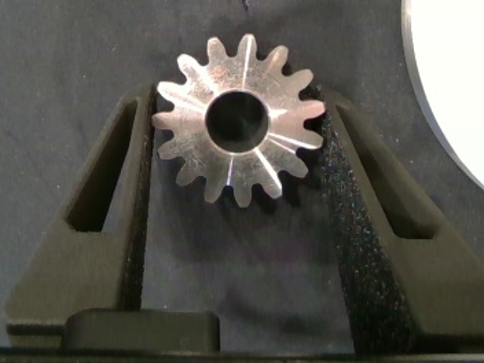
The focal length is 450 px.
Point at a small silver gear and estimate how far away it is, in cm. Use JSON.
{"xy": [233, 147], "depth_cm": 12.1}
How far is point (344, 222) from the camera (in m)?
0.097
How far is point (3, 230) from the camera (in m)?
0.141
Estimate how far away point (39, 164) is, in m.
0.137
